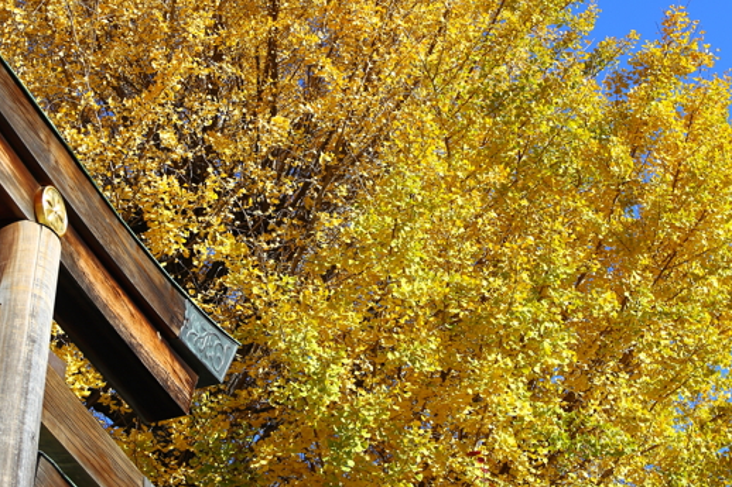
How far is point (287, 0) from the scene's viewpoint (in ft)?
30.9

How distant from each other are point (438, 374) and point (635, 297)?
2296 millimetres

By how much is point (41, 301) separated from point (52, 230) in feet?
0.85

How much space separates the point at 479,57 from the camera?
34.5 ft

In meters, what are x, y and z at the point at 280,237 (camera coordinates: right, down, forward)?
(-0.82, -0.06, 9.19)

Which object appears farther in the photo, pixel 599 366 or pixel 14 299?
pixel 599 366

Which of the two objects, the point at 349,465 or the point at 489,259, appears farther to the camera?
the point at 489,259

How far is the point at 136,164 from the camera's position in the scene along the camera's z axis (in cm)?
776

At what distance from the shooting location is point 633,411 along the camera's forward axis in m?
7.21

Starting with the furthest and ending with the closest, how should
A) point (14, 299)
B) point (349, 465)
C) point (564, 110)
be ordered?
point (564, 110) → point (349, 465) → point (14, 299)

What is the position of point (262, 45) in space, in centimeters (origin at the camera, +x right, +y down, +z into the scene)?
(-108, -206, 988)

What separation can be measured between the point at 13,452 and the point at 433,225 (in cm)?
469

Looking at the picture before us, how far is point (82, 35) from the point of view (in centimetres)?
910

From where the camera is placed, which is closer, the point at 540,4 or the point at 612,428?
the point at 612,428

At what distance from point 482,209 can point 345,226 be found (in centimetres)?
120

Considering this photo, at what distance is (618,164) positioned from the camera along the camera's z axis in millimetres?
9374

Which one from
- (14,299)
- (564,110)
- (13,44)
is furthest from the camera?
(564,110)

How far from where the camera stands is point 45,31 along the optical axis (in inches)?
353

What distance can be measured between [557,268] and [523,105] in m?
2.30

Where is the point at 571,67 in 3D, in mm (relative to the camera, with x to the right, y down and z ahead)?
(2208, -1910, 10451)

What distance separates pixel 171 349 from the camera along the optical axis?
3.66 meters

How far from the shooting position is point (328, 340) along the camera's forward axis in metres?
6.51

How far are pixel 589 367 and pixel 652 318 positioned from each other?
71cm
